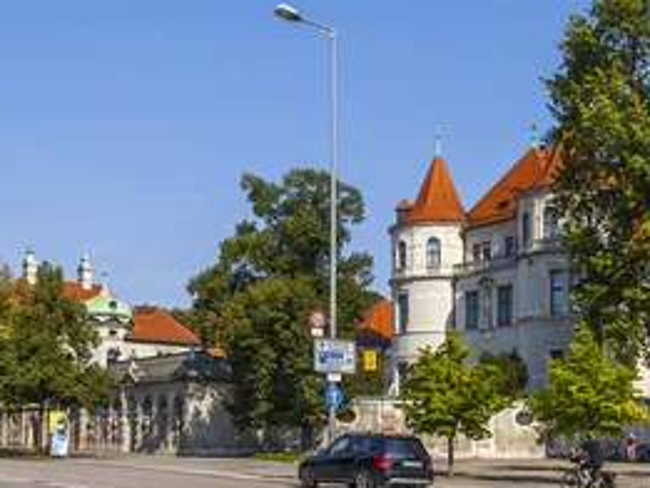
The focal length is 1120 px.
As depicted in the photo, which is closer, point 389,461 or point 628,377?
point 389,461

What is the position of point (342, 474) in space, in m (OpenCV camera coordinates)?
(0.46, 5.98, 28.90)

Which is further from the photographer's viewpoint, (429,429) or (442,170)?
(442,170)

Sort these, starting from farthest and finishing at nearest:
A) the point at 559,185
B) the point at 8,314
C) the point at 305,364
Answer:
the point at 8,314, the point at 305,364, the point at 559,185

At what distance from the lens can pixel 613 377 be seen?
1323 inches

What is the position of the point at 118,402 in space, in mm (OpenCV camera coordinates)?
(-13379, 10264, 72793)

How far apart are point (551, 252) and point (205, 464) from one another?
25.5m

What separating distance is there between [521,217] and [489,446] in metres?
16.2

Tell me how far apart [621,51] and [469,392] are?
45.2 feet

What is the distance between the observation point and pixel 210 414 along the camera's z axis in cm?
6324

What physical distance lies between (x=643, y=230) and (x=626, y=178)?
2194mm

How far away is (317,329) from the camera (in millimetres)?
34522

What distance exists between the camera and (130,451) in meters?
69.5

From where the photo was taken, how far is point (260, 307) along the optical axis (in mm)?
55007

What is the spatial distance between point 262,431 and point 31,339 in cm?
1279

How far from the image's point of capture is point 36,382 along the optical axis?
55835 millimetres

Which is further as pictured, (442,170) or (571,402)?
(442,170)

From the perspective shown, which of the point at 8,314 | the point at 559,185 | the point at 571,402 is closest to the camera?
the point at 571,402

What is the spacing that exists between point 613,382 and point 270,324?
80.0 ft

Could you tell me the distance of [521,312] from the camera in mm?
65394

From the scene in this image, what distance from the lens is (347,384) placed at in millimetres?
62253

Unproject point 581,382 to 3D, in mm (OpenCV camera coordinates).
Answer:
(7774, 4192, 33564)

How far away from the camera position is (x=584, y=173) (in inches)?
1597
